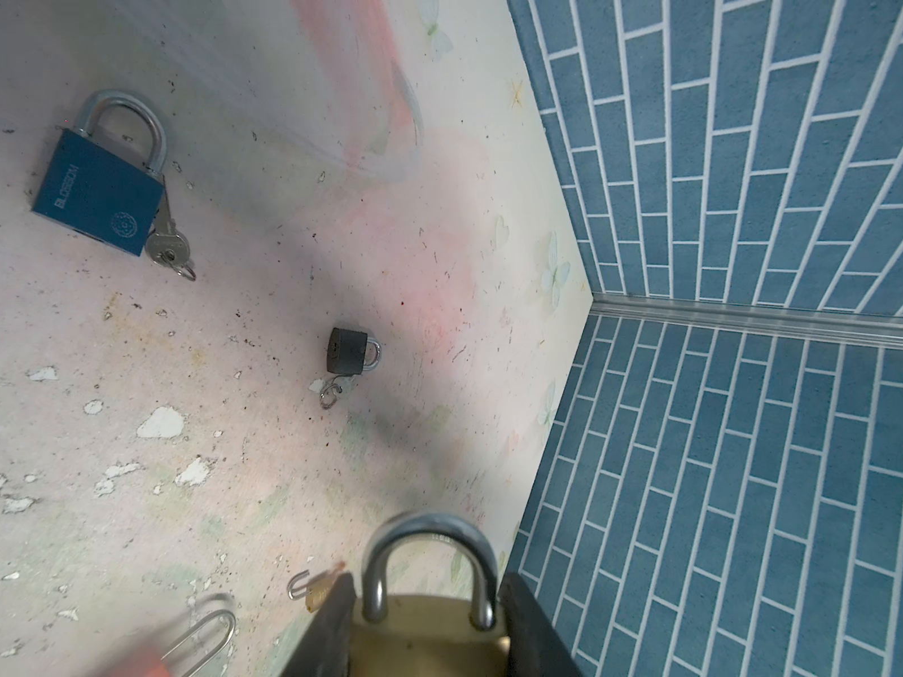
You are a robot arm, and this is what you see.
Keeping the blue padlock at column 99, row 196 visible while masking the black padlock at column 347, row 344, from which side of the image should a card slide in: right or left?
Right

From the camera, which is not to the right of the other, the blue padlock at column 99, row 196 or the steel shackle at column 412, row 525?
The blue padlock

